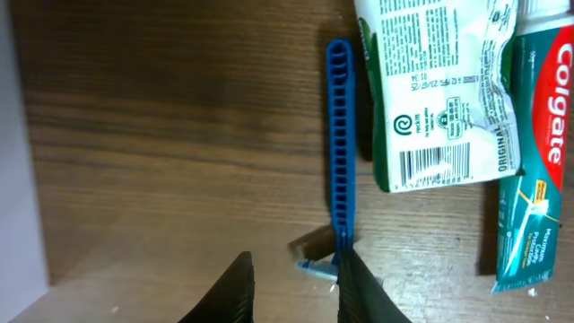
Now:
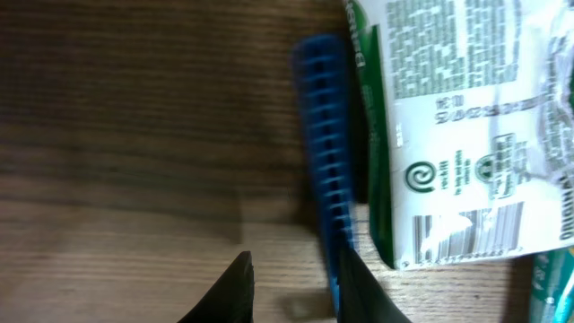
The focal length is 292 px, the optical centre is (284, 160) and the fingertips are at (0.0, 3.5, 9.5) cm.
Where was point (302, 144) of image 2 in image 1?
[326, 116]
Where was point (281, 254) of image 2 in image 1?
[310, 199]
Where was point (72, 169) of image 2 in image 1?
[169, 131]
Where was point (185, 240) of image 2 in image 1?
[241, 185]
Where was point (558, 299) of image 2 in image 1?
[514, 232]
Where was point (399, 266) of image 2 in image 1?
[392, 188]
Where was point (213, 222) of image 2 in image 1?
[262, 172]
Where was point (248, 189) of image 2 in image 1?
[288, 147]
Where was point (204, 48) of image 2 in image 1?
[262, 49]
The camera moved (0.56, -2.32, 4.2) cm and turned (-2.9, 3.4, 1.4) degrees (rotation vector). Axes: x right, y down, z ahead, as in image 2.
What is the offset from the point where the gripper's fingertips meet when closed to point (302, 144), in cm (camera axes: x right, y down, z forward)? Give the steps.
In image 1: (326, 116)
Lens distortion: small
Corrected for the turn = (326, 116) rotated by (2.9, -3.4, -1.4) degrees = (307, 100)
Parallax in y = 100 - 144 = -44 px
Pixels from centre = 100 - 160 = -60 px
Depth = (focal length × move down - pixels from centre × move ahead) / parallax = (292 × (-2.32) - (-60) × 4.2) / (-44) = (-677.44 - (-252)) / (-44) = -425.44 / (-44) = 9.7 cm
Right of the camera = (x - centre x) × depth / focal length = (302 - 284) × 9.7 / 292 = 0.6 cm
Down from the camera = (y - centre y) × depth / focal length = (144 - 160) × 9.7 / 292 = -0.5 cm
Offset = (right, down, depth) - fingertips = (0.6, -0.5, 9.7) - (0.0, 3.5, 9.5) = (0.6, -4.0, 0.2) cm
Between the fingers? no
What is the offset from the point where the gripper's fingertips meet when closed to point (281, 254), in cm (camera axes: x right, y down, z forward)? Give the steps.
In image 1: (310, 199)
Lens distortion: small
Corrected for the turn = (310, 199) rotated by (2.9, -3.4, -1.4) degrees = (293, 184)
Parallax in y = 184 - 254 = -70 px
Pixels from centre = 184 - 160 = 24 px
Depth = (focal length × move down - pixels from centre × move ahead) / parallax = (292 × (-2.32) - 24 × 4.2) / (-70) = (-677.44 - 100.8) / (-70) = -778.24 / (-70) = 11.1 cm
Right of the camera = (x - centre x) × depth / focal length = (281 - 284) × 11.1 / 292 = -0.1 cm
Down from the camera = (y - centre y) × depth / focal length = (254 - 160) × 11.1 / 292 = 3.6 cm
Offset = (right, down, depth) - fingertips = (-0.1, 3.6, 11.1) - (0.0, 3.5, 9.5) = (-0.1, 0.1, 1.6) cm
Between the fingers? maybe
